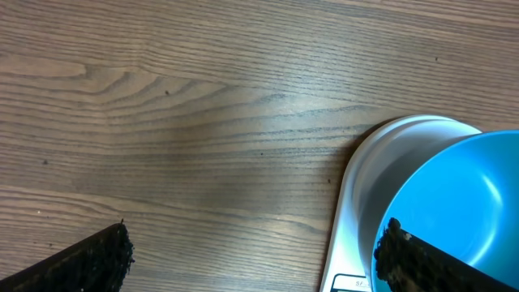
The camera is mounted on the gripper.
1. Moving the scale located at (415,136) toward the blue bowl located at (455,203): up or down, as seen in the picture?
down
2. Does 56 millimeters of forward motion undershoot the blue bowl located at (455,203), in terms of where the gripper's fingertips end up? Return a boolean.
true
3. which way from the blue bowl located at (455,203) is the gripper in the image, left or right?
left
